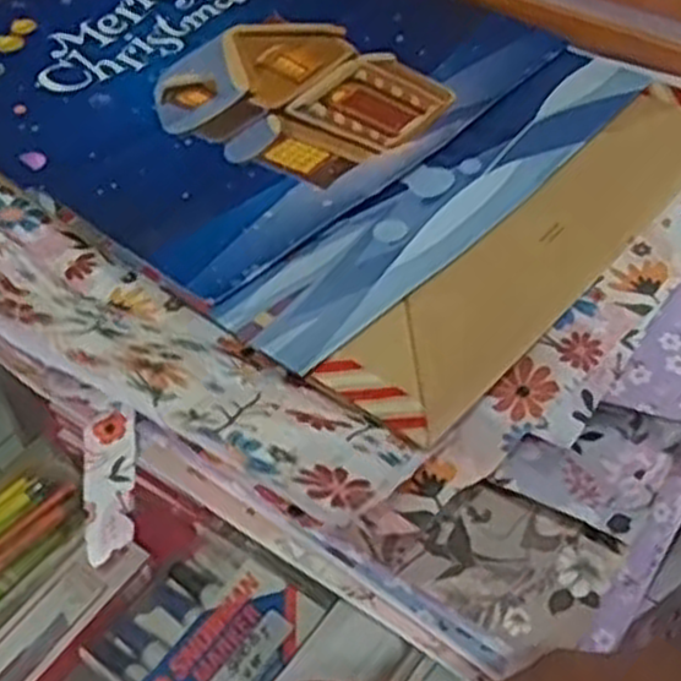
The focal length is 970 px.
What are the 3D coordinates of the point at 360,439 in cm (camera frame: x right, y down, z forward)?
(0.7, 3.4, 34.4)

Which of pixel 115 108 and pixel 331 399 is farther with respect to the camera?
pixel 115 108

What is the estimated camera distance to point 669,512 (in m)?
0.361

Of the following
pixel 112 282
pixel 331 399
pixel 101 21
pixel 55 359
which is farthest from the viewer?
pixel 101 21

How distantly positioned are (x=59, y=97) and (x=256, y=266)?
18.0 centimetres

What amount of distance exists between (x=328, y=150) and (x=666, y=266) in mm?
166

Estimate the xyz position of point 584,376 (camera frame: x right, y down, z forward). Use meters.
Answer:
(0.094, 0.013, 0.377)

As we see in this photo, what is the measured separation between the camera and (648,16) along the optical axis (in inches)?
19.61

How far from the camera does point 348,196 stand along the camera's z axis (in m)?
0.445

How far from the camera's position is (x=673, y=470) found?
36.8 cm

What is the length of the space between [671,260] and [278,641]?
0.954ft

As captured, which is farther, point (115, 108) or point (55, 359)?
point (115, 108)

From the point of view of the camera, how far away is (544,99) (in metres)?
0.482

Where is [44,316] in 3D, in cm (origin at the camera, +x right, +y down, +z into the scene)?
(-10.7, -0.9, 35.3)

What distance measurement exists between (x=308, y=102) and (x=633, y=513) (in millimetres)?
264

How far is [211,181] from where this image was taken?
45.9cm

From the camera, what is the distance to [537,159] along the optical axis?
0.460 m

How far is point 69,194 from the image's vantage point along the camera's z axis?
457 mm

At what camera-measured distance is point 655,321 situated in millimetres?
393

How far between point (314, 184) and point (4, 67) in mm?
206

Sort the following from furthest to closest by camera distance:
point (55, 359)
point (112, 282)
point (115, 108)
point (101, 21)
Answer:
point (101, 21) → point (115, 108) → point (112, 282) → point (55, 359)

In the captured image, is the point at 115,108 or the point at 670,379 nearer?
the point at 670,379

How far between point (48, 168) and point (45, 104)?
5.6cm
